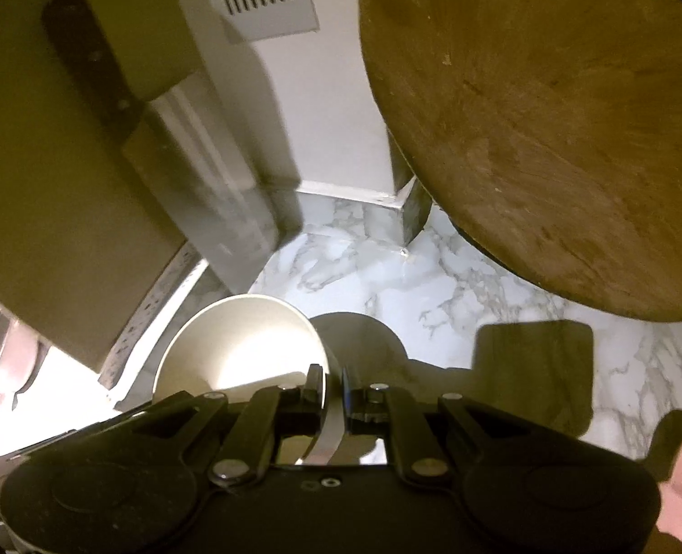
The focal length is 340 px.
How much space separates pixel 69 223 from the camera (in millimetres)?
165

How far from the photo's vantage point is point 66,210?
160 mm

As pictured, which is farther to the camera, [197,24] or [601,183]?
[197,24]

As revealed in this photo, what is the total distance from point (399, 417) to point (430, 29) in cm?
17.2

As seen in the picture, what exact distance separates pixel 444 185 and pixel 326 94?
0.107 metres

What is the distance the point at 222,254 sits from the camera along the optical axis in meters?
0.280

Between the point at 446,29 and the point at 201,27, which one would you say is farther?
the point at 201,27

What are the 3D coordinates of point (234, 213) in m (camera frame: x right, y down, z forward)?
(-0.094, -0.057, 0.284)

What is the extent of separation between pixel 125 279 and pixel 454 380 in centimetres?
25.9

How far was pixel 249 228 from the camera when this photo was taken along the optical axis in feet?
1.008

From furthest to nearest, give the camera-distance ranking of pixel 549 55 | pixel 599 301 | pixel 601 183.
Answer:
pixel 599 301
pixel 601 183
pixel 549 55

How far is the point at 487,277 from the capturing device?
279 mm

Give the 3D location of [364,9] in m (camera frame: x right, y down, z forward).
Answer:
(0.013, -0.142, 0.137)

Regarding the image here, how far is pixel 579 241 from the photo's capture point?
193 millimetres

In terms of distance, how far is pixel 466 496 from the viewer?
46mm

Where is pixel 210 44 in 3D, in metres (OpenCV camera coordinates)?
(-0.102, -0.188, 0.208)

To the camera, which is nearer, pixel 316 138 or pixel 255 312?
pixel 255 312

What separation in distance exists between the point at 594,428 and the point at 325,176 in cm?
30.8

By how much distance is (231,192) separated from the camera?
0.906 feet

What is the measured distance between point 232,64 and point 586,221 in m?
0.283

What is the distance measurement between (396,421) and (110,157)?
0.231 meters

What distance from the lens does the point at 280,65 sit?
0.212 metres

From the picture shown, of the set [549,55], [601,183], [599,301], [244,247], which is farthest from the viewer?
[244,247]
